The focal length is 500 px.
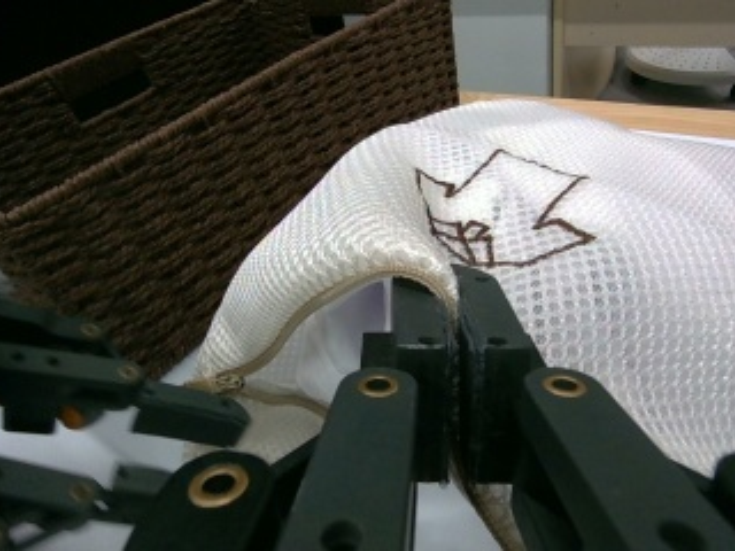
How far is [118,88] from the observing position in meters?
0.470

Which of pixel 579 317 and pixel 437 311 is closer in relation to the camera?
pixel 437 311

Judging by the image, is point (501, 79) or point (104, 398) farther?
point (501, 79)

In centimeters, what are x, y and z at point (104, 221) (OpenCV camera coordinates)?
(-12.7, -2.6, 24.9)

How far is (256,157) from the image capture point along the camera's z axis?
30.3 centimetres

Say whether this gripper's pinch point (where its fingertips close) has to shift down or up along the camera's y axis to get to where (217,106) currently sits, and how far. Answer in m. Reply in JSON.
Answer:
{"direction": "up", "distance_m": 0.098}

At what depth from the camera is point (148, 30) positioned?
0.477 meters

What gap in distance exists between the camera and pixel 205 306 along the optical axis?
30.5 cm

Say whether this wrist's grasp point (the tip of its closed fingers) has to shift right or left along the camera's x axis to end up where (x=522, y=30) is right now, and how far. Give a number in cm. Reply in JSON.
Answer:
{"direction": "right", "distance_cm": 41.0}

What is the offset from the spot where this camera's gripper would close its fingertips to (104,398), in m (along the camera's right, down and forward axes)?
(-0.107, 0.037, 0.068)

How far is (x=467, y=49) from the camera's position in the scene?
1451 millimetres

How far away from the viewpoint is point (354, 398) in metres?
0.068

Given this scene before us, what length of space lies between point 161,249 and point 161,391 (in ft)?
0.375

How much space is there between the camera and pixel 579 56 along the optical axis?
1453 millimetres

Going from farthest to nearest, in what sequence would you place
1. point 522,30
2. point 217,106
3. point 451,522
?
point 522,30
point 217,106
point 451,522

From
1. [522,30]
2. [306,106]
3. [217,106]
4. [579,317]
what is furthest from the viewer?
[522,30]

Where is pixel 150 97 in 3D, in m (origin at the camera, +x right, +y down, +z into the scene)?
(-0.209, -0.172, 0.493)

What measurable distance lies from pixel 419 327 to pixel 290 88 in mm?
262

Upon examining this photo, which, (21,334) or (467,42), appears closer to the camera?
(21,334)

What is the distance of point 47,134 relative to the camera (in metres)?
0.440

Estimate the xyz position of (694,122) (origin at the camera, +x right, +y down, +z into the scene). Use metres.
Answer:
(0.268, -0.125, 0.391)

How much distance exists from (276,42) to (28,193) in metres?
0.292

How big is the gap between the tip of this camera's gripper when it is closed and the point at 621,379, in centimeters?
5.1

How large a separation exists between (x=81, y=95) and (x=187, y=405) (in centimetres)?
38.6

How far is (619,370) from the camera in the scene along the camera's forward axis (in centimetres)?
11.8

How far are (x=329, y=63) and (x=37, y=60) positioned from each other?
0.359 m

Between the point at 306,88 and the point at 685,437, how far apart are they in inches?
11.01
